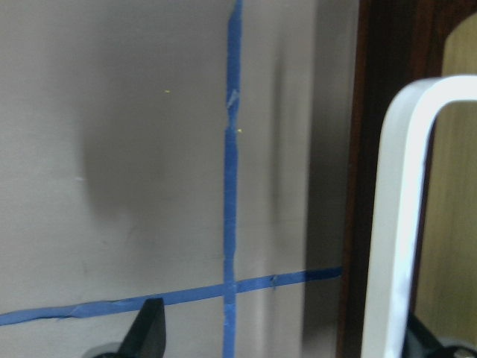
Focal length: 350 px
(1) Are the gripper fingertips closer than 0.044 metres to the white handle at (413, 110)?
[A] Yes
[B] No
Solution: B
